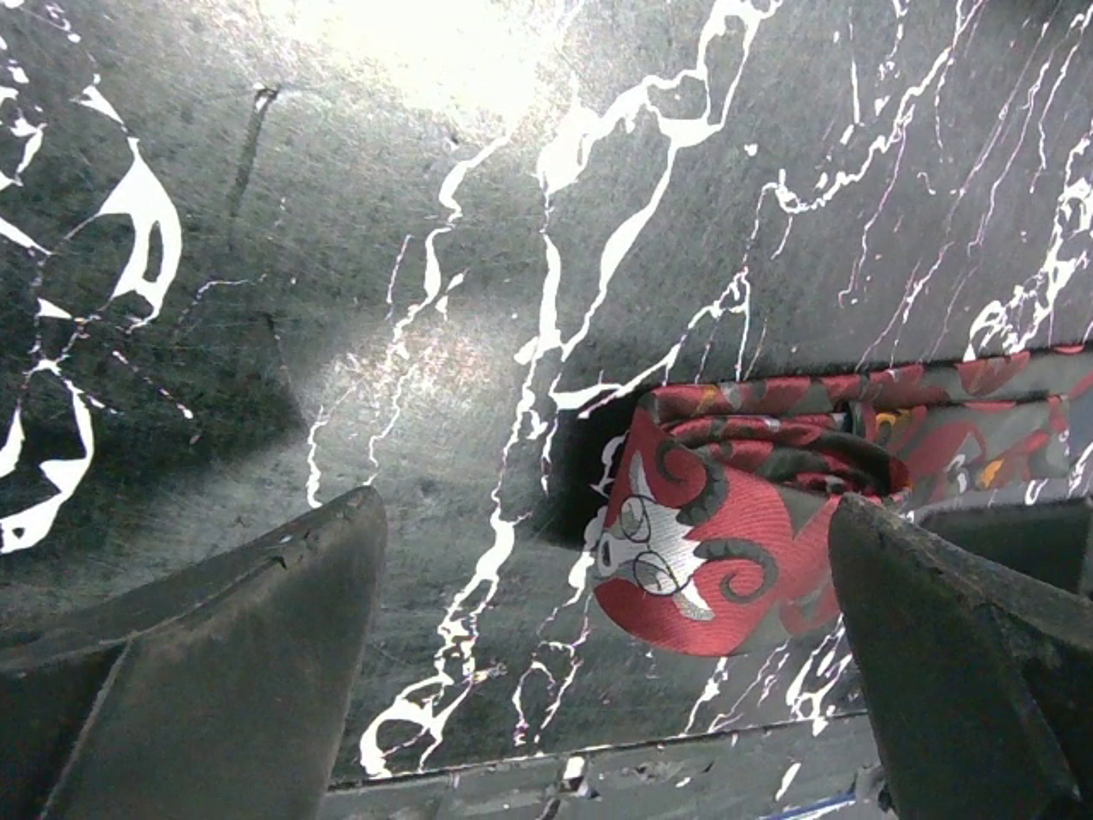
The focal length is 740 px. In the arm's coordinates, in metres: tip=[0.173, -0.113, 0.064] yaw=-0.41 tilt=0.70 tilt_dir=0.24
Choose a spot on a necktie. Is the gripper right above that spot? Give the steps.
Necktie: pixel (813, 445)
Where the gripper would land: (491, 408)
Gap right in the picture ≈ 0.100 m
Gap up in the picture ≈ -0.032 m
Picture right, in the arm's axes = (cos(yaw), sin(yaw)) = (cos(-0.41), sin(-0.41)) = (0.917, -0.399)
Picture up, in the arm's axes = (-sin(yaw), cos(yaw)) = (0.399, 0.917)
Move = gap right × picture right + gap up × picture up = 0.100 × (0.917, -0.399) + (-0.032) × (0.399, 0.917) = (0.079, -0.069) m
Goal = tip + move = (0.173, -0.113) + (0.079, -0.069) = (0.252, -0.182) m
Distance to move = √(0.079² + (-0.069)²) = 0.105 m
Lined up (within 0.02 m)? 0.105 ≥ 0.02, so no
